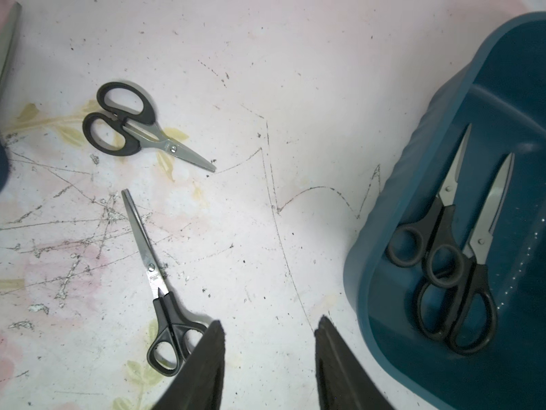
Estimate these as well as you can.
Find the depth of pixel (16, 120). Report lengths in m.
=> 0.20
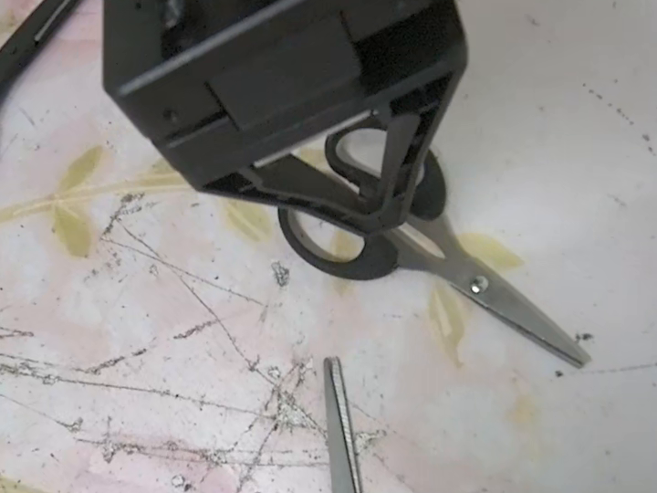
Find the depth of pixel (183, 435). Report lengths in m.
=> 0.21
